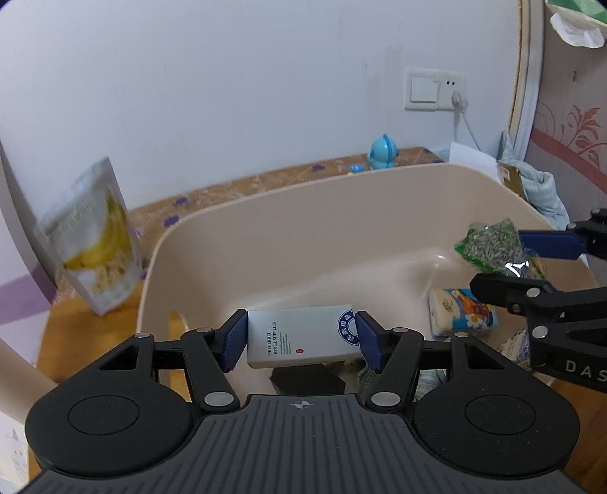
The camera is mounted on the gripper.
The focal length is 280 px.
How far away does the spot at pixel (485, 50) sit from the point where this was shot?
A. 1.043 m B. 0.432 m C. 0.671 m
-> B.
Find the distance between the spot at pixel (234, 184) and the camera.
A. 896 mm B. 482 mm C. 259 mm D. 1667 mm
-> B.
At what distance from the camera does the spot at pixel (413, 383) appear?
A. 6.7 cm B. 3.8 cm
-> A.
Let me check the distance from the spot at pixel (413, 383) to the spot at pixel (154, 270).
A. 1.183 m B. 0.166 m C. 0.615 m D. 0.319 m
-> B.
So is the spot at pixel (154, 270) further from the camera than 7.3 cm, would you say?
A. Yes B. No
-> A.
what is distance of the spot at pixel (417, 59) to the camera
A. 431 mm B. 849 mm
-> A.
